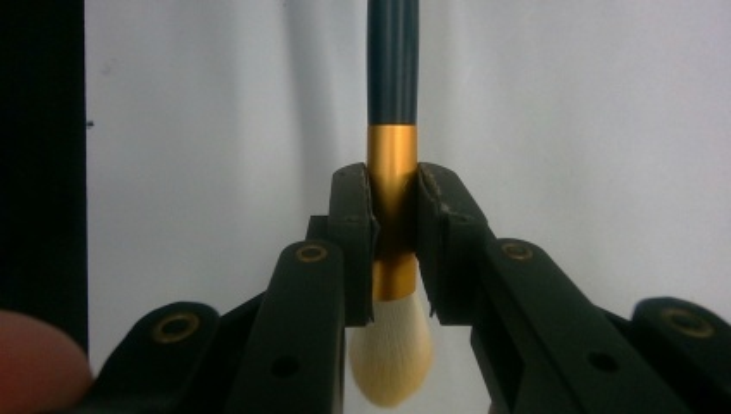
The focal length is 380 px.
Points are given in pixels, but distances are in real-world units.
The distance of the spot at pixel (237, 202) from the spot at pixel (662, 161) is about 182 millimetres.
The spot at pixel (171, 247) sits 127 millimetres from the camera.
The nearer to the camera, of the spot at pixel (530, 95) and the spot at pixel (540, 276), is the spot at pixel (540, 276).
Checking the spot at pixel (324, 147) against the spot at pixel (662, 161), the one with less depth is the spot at pixel (324, 147).
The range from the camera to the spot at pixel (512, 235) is 149 millimetres.
